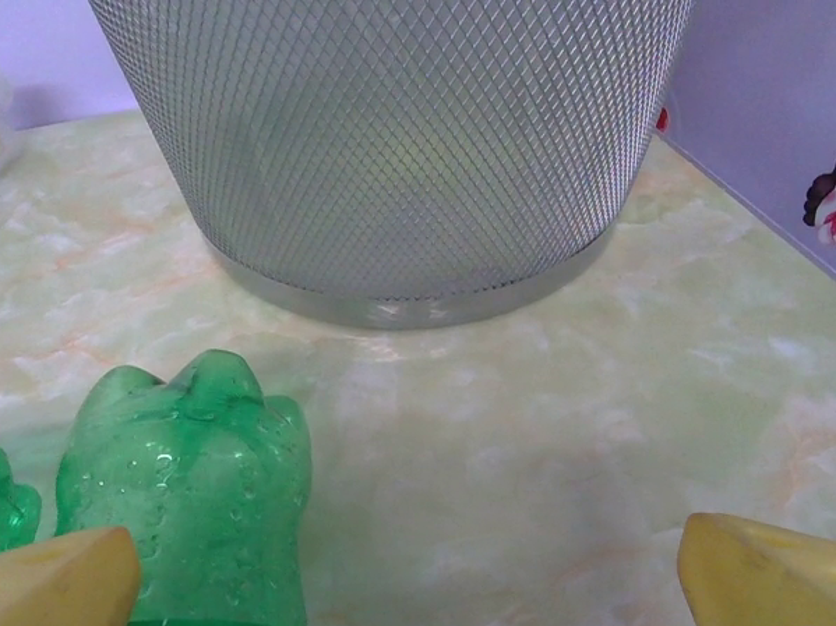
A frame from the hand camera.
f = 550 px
How far forward along the tool axis does the green bottle @ x=194, y=460 sit relative to the gripper's fingertips? (in cm) Answer: around 2.7 centimetres
Left or right of the claw is the green bottle @ x=194, y=460? Answer: left
